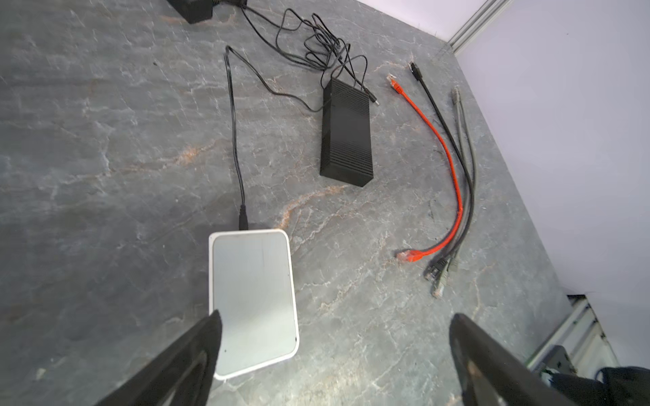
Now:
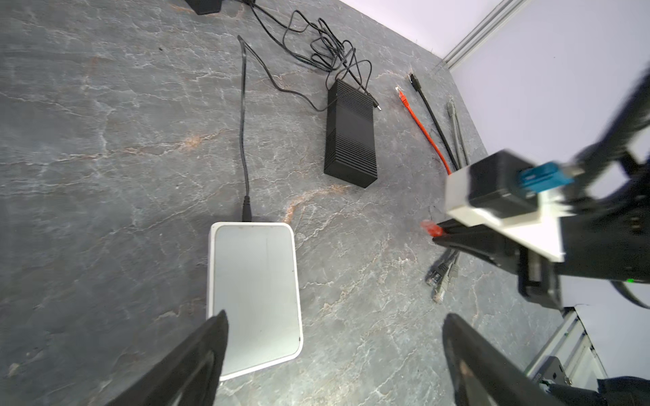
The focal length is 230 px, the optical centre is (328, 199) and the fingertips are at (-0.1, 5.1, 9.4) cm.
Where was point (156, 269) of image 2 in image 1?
[161, 278]
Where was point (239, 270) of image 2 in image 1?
[236, 276]
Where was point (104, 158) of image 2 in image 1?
[108, 177]
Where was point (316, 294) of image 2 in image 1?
[313, 294]
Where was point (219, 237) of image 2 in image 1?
[216, 247]
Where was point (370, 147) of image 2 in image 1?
[366, 145]
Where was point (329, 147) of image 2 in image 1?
[324, 149]
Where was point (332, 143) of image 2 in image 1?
[327, 145]
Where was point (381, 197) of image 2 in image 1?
[379, 195]
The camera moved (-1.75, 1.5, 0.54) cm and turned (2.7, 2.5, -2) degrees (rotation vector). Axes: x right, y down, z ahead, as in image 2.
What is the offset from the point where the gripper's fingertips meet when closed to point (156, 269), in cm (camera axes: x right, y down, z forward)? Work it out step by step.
In image 1: (161, 278)
Lens distortion: small
Without the rotation = (161, 278) rotated by (-2.7, -2.5, 2) degrees = (139, 287)
Shift in y = 287 - 269 = 18 px
Pixels from centre = 287 - 199 = 88 px
Depth = (focal length · move down - pixels from centre · move ahead) / shift = (230 · 1.5 - 88 · 0.54) / 18 = (345 - 47.52) / 18 = 297.48 / 18 = 16.5 cm
Right of the camera ≈ -12.4 cm
Down from the camera ≈ 4.7 cm
Offset = (right, down, depth) - fingertips = (-12.4, 4.7, 16.5) - (-0.1, 5.1, 9.4) = (-12.3, -0.4, 7.1) cm
Between the fingers? no
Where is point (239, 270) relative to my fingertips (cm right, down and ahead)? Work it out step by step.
In image 1: (236, 276)
Lens distortion: small
Without the rotation = (236, 276) rotated by (-2.7, -2.5, 2) degrees = (220, 286)
Shift in x = 220 - 239 = -19 px
Pixels from centre = 220 - 328 = -108 px
Depth = (focal length · move right - pixels from centre · move ahead) / shift = (230 · (-1.75) - (-108) · 0.54) / (-19) = (-402.5 - (-58.32)) / (-19) = -344.18 / (-19) = 18.1 cm
Right of the camera ≈ -7.1 cm
Down from the camera ≈ 5.2 cm
Offset = (right, down, depth) - fingertips = (-7.1, 5.2, 18.1) - (-0.1, 5.1, 9.4) = (-7.0, 0.1, 8.7) cm
Between the fingers? no
